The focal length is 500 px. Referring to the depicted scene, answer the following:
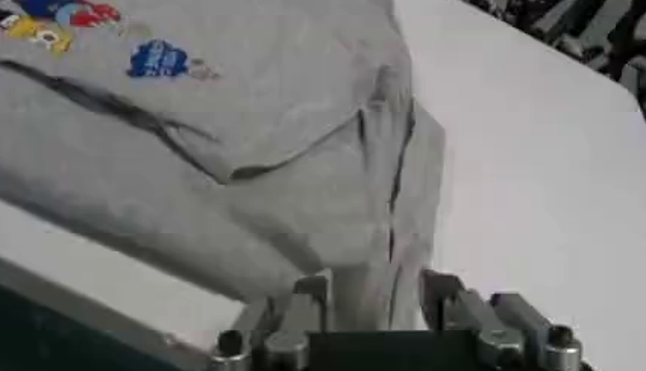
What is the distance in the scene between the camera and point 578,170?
1.501ft

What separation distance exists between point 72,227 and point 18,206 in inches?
1.06

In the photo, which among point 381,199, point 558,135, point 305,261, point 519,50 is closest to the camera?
point 305,261

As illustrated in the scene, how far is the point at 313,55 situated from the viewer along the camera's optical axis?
424 millimetres

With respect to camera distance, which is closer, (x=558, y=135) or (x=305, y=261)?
(x=305, y=261)

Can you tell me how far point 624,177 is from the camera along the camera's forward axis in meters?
0.48

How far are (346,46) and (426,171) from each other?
0.15m

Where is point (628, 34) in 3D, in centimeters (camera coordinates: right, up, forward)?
(74.3, 36.9, 115.2)

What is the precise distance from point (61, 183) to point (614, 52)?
131.3 centimetres

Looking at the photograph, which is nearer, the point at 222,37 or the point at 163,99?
the point at 163,99

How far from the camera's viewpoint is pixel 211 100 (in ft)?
1.12

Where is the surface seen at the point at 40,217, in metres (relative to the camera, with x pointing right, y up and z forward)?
(-0.138, -0.016, 0.258)

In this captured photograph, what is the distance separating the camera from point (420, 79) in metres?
0.47

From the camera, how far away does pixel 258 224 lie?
0.28 meters

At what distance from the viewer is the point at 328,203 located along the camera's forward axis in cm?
30.8

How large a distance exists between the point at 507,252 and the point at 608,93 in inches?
16.43

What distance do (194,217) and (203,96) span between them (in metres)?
0.10

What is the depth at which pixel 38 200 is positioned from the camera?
0.26 m

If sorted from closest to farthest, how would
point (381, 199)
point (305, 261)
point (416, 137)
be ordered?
point (305, 261), point (381, 199), point (416, 137)

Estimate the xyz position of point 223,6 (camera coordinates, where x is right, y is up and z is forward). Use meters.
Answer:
(-0.083, 0.152, 0.434)

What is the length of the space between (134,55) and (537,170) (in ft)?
1.10

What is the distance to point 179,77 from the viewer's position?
34.9 cm

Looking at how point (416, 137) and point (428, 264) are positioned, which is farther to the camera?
point (416, 137)
